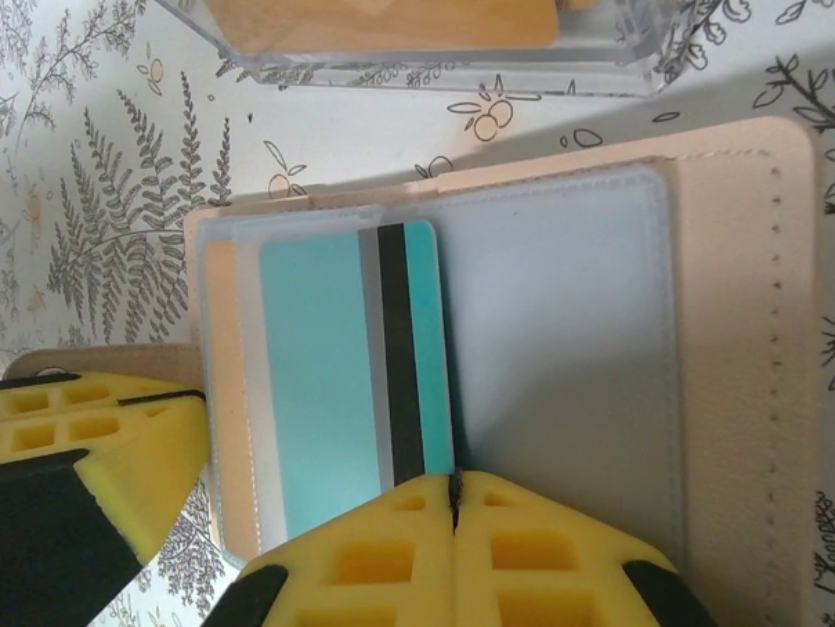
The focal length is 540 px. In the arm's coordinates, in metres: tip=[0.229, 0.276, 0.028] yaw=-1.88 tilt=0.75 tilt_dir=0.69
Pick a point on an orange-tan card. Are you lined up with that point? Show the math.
Orange-tan card: pixel (373, 4)
Where the gripper would land if lowered vertically: (502, 471)
Error right in the picture ≈ -0.013 m
Error up in the picture ≈ 0.086 m
Picture right, in the arm's axes = (cos(yaw), sin(yaw)) = (cos(-1.88), sin(-1.88)) = (-0.304, -0.953)
Picture up, in the arm's axes = (-sin(yaw), cos(yaw)) = (0.953, -0.304)
Move = error right × picture right + error up × picture up = -0.013 × (-0.304, -0.953) + 0.086 × (0.953, -0.304) = (0.086, -0.014) m
Goal = tip + move = (0.229, 0.276) + (0.086, -0.014) = (0.315, 0.262) m
Length of the move = √(0.086² + (-0.014)²) = 0.087 m
Lined up (within 0.02 m)? 0.087 ≥ 0.02, so no
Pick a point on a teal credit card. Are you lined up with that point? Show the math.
Teal credit card: pixel (325, 364)
Where the gripper would land if lowered vertically: (502, 471)
Error right in the picture ≈ -0.034 m
Error up in the picture ≈ 0.020 m
Picture right, in the arm's axes = (cos(yaw), sin(yaw)) = (cos(-1.88), sin(-1.88)) = (-0.304, -0.953)
Picture up, in the arm's axes = (-sin(yaw), cos(yaw)) = (0.953, -0.304)
Move = error right × picture right + error up × picture up = -0.034 × (-0.304, -0.953) + 0.020 × (0.953, -0.304) = (0.029, 0.026) m
Goal = tip + move = (0.229, 0.276) + (0.029, 0.026) = (0.258, 0.302) m
Length of the move = √(0.029² + 0.026²) = 0.039 m
Lined up (within 0.02 m)? 0.039 ≥ 0.02, so no
